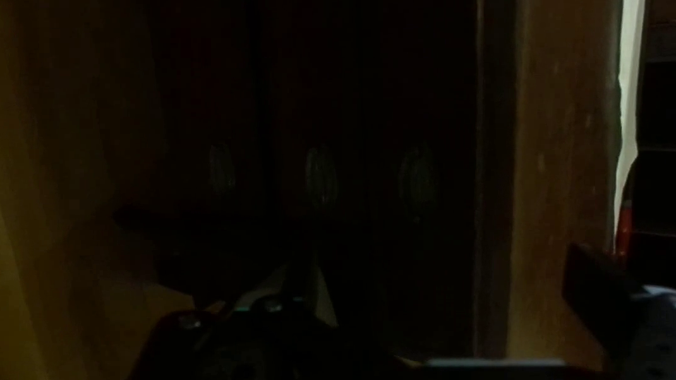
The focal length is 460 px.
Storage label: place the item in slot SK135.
Straight-line distance, the surface at (x=489, y=250) to the panel at (x=555, y=156), in mm? Digits only.
68
I'm trying to tell which is farther from the camera, the panel at (x=555, y=156) or the surface at (x=64, y=366).
surface at (x=64, y=366)
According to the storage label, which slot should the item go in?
Slot SK135
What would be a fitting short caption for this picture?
Gripper in a dark wooden compartment
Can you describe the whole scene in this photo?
The photo is very dark and shows what looks like the inside of a wooden compartment, with brownish surfaces on the left and right. Three faint oval shapes sit in a row in the shadowy middle. Dark gripper parts are visible along the bottom, and there is a pale vertical strip near the right edge.
Judging by depth only, is the surface at (x=533, y=78) nearer to the viewer than the surface at (x=139, y=62)? (Y/N)
Y.
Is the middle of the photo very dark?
Yes, the middle of the photo is almost black.
